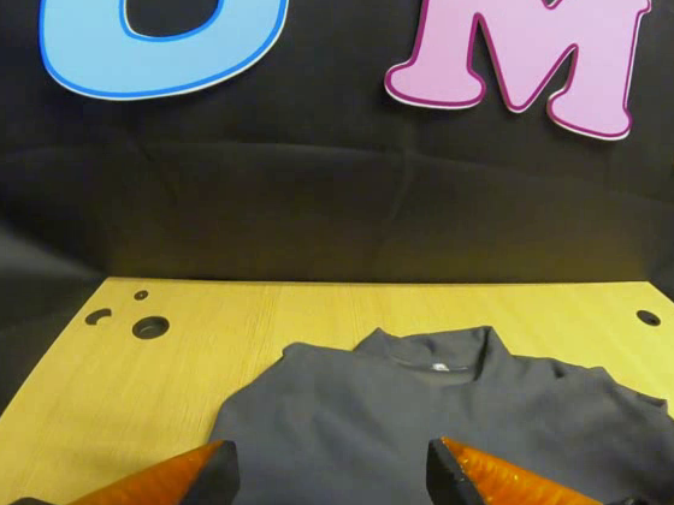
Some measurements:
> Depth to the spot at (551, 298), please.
Approx. 59.4 cm.
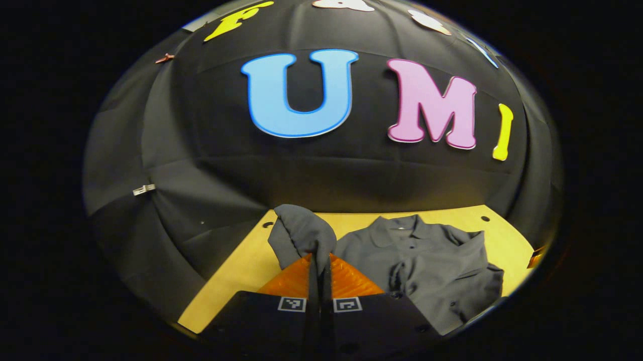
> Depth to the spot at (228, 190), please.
Approx. 57.8 cm.
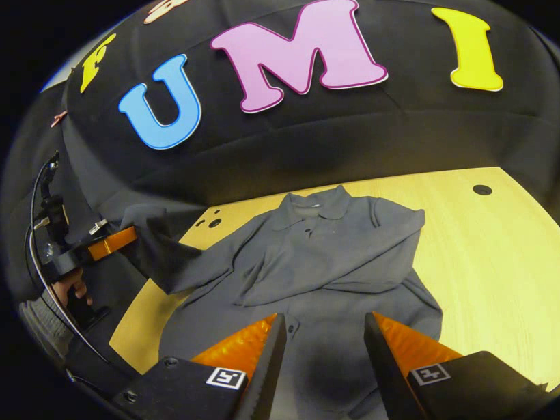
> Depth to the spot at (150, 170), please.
Approx. 74.1 cm.
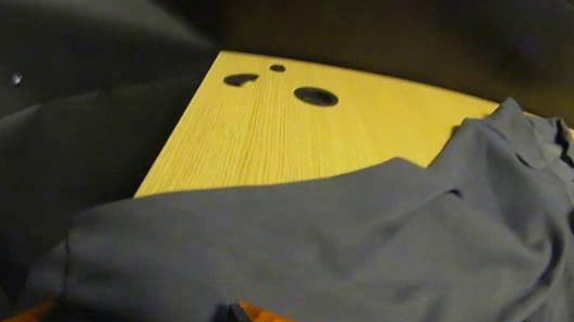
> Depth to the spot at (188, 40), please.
Approx. 47.1 cm.
